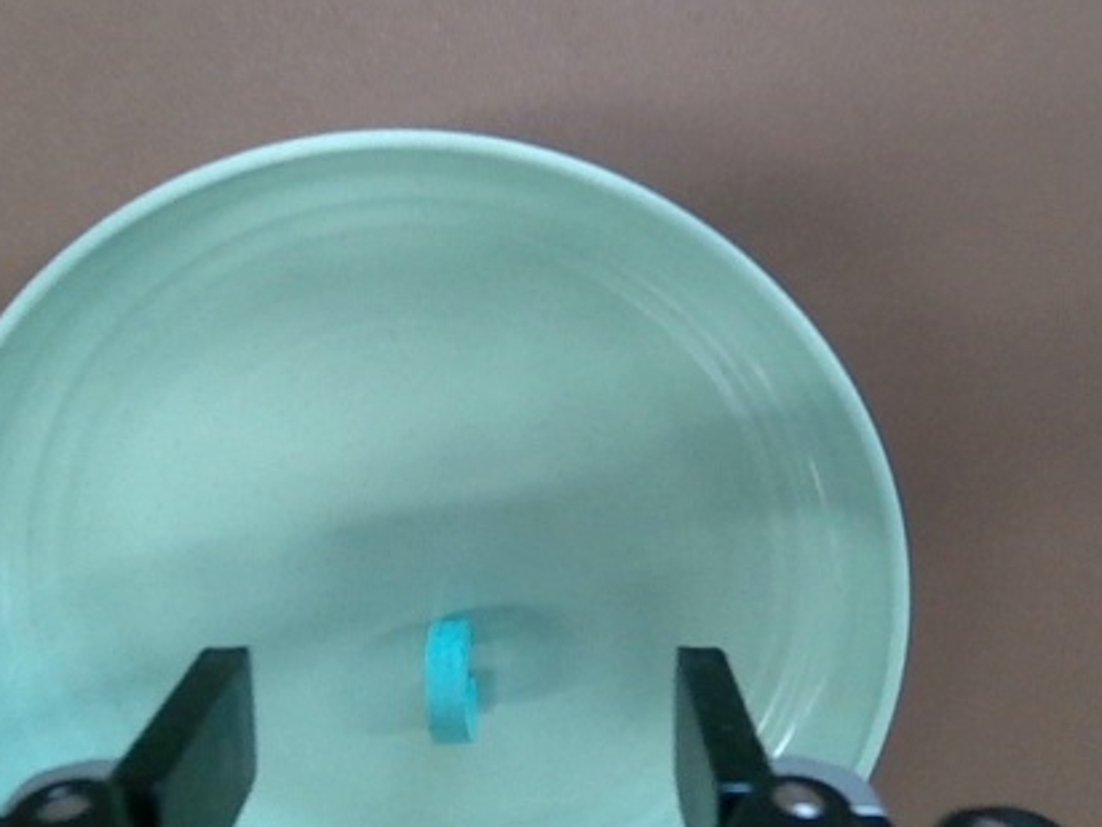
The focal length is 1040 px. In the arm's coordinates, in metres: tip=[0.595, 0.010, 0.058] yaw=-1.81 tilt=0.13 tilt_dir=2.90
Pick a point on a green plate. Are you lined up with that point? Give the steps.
Green plate: pixel (201, 400)
Spot straight below the gripper: (479, 531)
Gap right in the picture ≈ -0.057 m
Gap up in the picture ≈ 0.030 m
Picture right, in the arm's axes = (cos(yaw), sin(yaw)) = (cos(-1.81), sin(-1.81)) = (-0.237, -0.972)
Picture up, in the arm's axes = (-sin(yaw), cos(yaw)) = (0.972, -0.237)
Move = gap right × picture right + gap up × picture up = -0.057 × (-0.237, -0.972) + 0.030 × (0.972, -0.237) = (0.043, 0.048) m
Goal = tip + move = (0.595, 0.010) + (0.043, 0.048) = (0.638, 0.058) m
Distance to move = √(0.043² + 0.048²) = 0.064 m
Lined up (within 0.02 m)? 0.064 ≥ 0.02, so no
